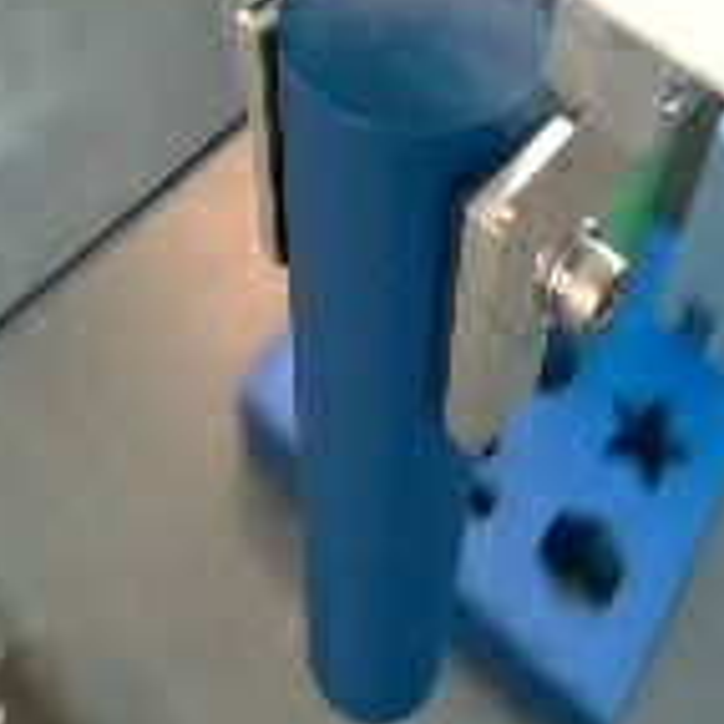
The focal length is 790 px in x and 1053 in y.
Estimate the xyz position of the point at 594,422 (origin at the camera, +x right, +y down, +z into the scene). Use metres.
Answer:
(0.124, 0.025, 0.421)

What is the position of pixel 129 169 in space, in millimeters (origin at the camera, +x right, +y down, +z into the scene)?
(-161, -99, 555)

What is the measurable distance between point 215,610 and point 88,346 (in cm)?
16.5

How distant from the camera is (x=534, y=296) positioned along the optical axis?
11.6 cm

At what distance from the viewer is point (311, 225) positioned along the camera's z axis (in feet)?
0.41

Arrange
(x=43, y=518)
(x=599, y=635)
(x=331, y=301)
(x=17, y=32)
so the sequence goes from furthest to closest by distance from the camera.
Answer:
(x=17, y=32), (x=43, y=518), (x=599, y=635), (x=331, y=301)

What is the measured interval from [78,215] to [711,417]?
1.329ft

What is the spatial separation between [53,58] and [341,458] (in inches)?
18.01

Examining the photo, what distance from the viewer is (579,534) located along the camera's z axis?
402 millimetres

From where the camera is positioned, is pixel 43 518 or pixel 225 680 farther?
pixel 43 518

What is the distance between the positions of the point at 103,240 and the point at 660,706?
0.41 meters

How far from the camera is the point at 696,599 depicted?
1.404 ft

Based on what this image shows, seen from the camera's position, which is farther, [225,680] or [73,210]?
[73,210]

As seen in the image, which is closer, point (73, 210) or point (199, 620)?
point (199, 620)

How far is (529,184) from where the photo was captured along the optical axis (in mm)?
107

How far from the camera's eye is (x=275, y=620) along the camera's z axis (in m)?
0.42

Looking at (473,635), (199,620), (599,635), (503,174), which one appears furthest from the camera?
(199,620)

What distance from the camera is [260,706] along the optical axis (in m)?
0.40

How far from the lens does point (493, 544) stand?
38.5cm

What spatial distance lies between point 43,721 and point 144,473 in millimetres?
120

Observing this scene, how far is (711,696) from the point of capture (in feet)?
1.32

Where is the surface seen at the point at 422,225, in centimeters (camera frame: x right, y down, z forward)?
(0.9, -1.5, 11.8)

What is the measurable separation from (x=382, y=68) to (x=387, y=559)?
0.268ft
